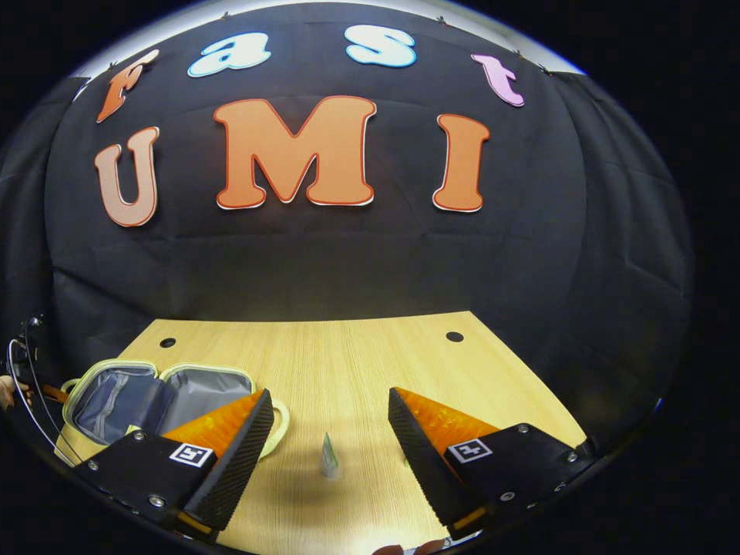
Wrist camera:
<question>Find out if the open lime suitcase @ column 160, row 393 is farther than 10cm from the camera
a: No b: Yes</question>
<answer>b</answer>
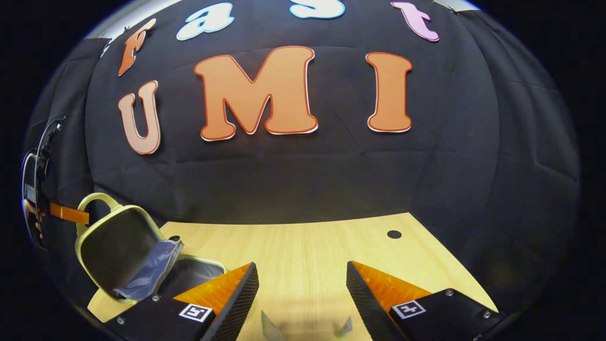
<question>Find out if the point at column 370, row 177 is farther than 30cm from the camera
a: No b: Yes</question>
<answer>b</answer>
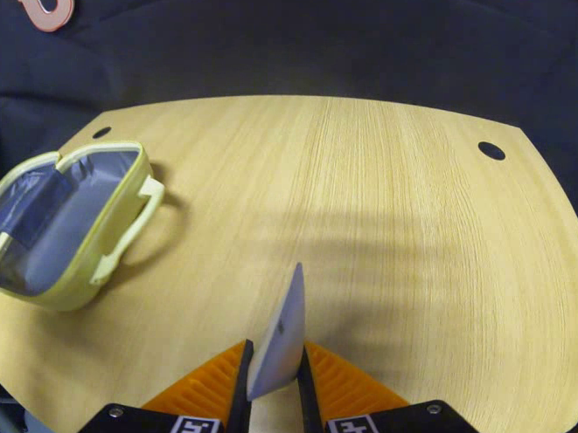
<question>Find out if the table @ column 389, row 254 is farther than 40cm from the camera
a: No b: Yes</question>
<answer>a</answer>
